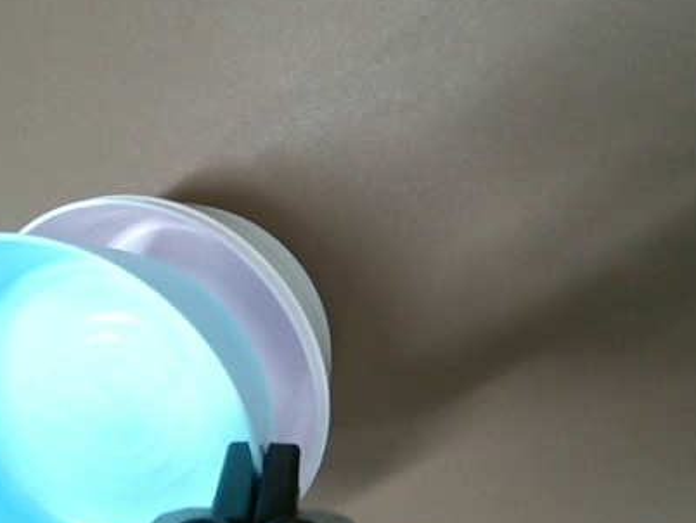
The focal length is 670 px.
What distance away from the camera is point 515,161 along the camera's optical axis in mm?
208

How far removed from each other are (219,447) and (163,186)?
0.098 m

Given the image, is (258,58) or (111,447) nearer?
(111,447)

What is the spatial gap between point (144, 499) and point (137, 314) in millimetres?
54

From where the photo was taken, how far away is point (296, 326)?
0.695ft

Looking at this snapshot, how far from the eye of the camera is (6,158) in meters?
0.248

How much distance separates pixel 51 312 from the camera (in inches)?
7.10

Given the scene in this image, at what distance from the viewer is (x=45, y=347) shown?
0.183 metres

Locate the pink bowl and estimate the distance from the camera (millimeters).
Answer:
[293, 326], 212 millimeters

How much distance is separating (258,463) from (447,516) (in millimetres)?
117

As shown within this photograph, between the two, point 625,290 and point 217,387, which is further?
point 625,290

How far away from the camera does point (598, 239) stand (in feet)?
0.680

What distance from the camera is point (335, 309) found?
9.14 inches

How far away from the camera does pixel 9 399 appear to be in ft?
0.606

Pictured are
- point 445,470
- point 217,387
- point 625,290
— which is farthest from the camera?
point 445,470

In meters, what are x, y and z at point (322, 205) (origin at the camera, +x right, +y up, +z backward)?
(-0.009, 0.019, -0.225)

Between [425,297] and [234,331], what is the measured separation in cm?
7.8

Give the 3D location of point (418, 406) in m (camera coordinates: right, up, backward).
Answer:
(0.024, -0.049, -0.233)
